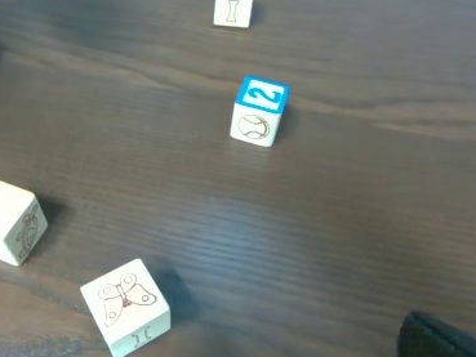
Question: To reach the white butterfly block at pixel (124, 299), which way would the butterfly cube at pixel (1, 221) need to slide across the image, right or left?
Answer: Right.

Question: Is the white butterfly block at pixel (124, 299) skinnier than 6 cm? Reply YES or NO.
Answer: YES.

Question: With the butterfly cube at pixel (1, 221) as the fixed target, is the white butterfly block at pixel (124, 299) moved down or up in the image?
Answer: Up.

